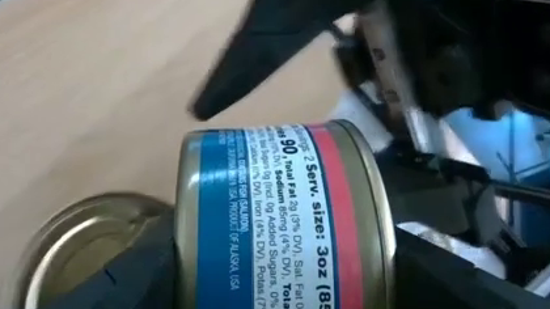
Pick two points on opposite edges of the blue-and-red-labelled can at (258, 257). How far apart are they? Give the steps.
Real span ~ 4.2 cm
Edge pixels: (180, 257), (392, 257)
Span in the image = 392 - 180 = 212 px
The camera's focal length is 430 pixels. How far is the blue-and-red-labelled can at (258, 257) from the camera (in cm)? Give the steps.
Depth = focal length * real span / span in the image = 430 * 4.2 / 212 = 8.5 cm
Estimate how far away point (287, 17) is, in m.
0.132
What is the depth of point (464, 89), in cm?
15.9
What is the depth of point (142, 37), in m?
0.242
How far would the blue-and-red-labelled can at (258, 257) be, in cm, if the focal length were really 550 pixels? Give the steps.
Depth = focal length * real span / span in the image = 550 * 4.2 / 212 = 10.9 cm
